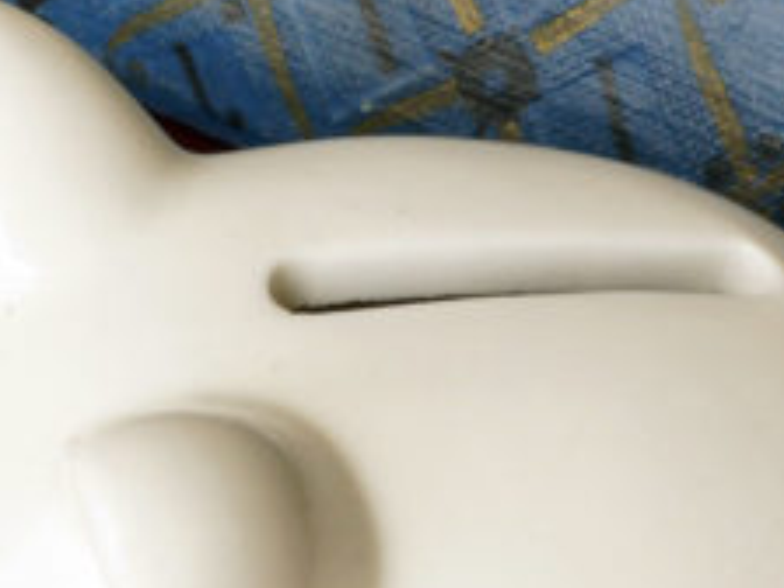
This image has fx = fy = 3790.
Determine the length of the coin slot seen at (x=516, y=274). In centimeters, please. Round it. ~3 centimeters
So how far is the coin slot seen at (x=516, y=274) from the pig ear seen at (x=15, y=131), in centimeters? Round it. ~3 centimeters
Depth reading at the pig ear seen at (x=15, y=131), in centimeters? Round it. ~24 centimeters
